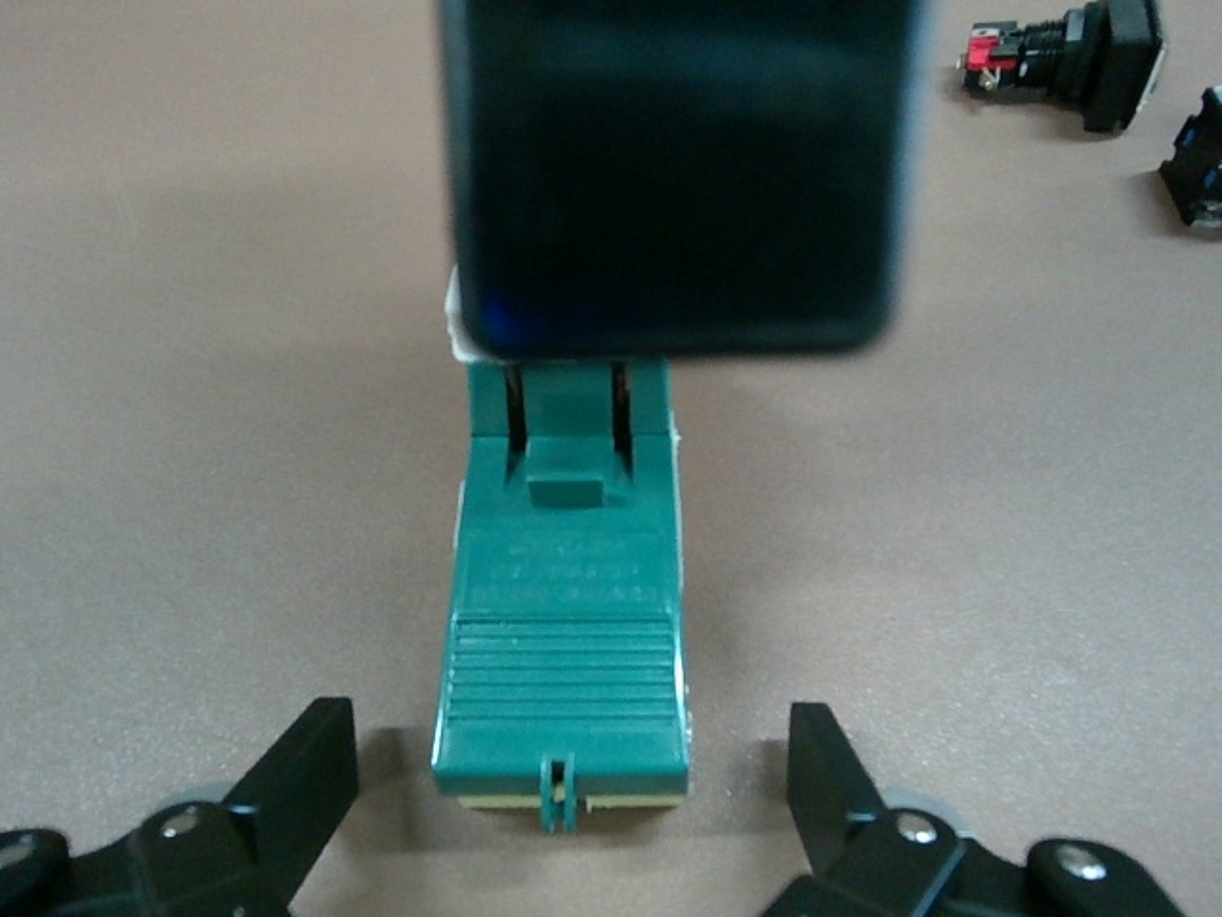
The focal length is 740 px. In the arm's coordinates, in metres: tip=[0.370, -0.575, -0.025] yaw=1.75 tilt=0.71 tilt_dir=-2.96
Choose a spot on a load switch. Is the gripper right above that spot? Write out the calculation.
Load switch: pixel (564, 631)
Where the gripper would land: (570, 746)
Error right in the picture ≈ 0.002 m
Error up in the picture ≈ 0.009 m
Picture right, in the arm's axes = (cos(yaw), sin(yaw)) = (cos(1.75), sin(1.75)) = (-0.178, 0.984)
Picture up, in the arm's axes = (-sin(yaw), cos(yaw)) = (-0.984, -0.178)
Move = error right × picture right + error up × picture up = 0.002 × (-0.178, 0.984) + 0.009 × (-0.984, -0.178) = (-0.009, 0.000) m
Target = tip + move = (0.370, -0.575) + (-0.009, 0.000) = (0.361, -0.575) m
Distance to move = √((-0.009)² + 0.000²) = 0.009 m
Lined up (within 0.02 m)? 0.009 < 0.02, so yes
